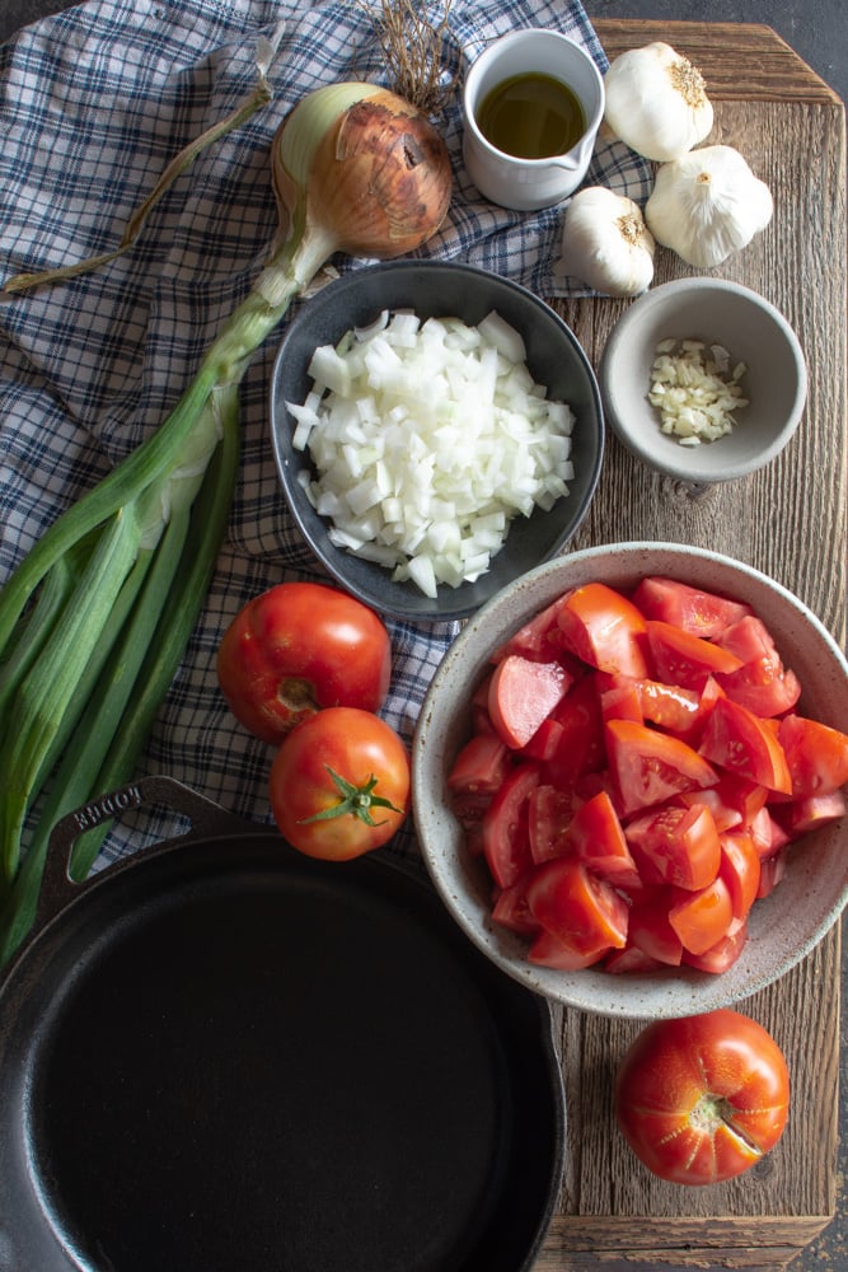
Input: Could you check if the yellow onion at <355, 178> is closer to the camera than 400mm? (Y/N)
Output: N
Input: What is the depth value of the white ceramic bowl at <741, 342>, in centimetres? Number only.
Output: 72.3
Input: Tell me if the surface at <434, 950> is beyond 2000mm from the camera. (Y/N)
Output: N
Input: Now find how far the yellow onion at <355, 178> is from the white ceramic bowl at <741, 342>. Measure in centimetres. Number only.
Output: 19.6
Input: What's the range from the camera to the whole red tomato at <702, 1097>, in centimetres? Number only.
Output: 67.6
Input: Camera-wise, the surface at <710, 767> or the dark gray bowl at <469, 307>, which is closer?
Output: surface at <710, 767>
